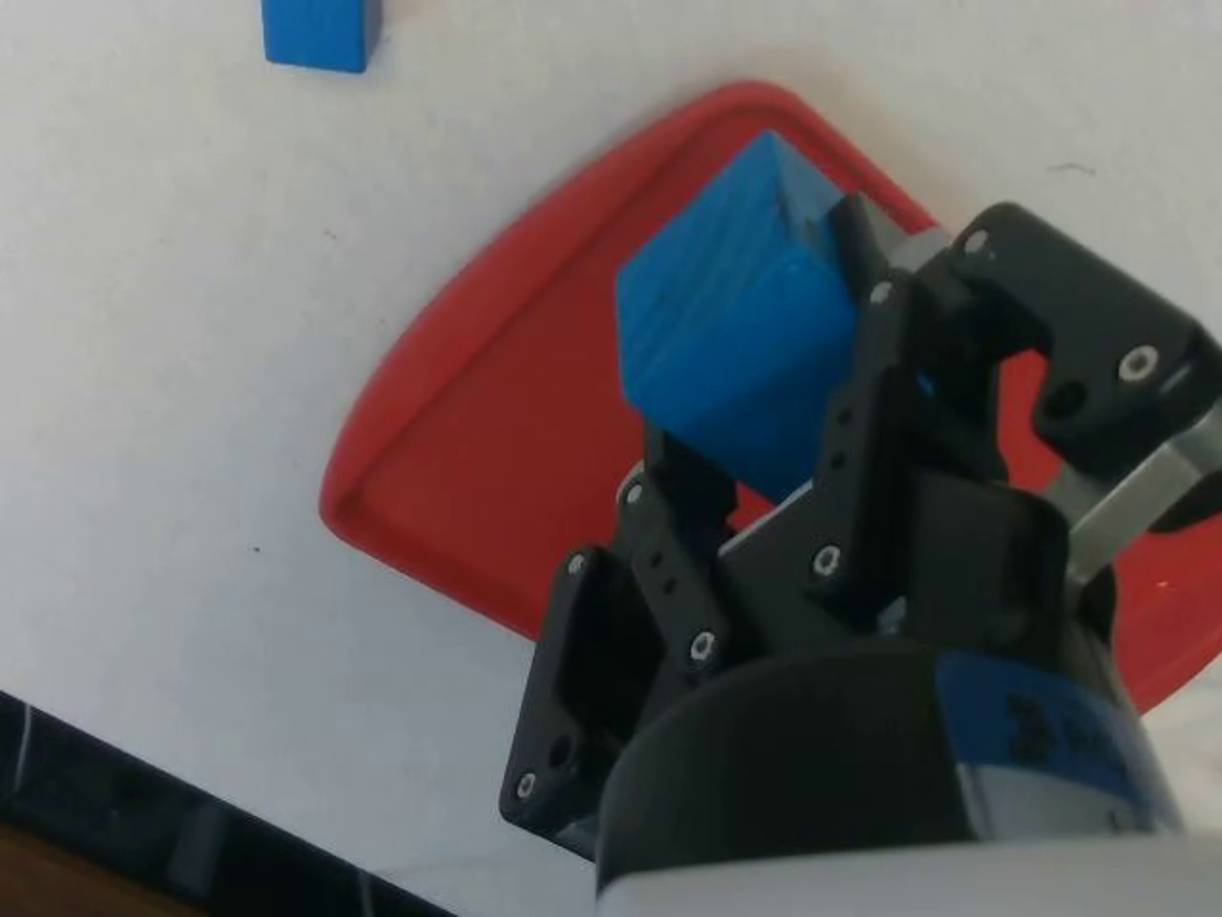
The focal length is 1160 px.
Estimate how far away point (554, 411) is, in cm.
45.4
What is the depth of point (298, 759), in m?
0.621
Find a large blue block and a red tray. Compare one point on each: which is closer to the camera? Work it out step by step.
Large blue block: pixel (308, 33), depth ≈ 32.6 cm
Red tray: pixel (489, 444), depth ≈ 46.5 cm
Compare the depths: 32.6 < 46.5
Closer: large blue block
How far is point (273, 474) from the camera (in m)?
0.480
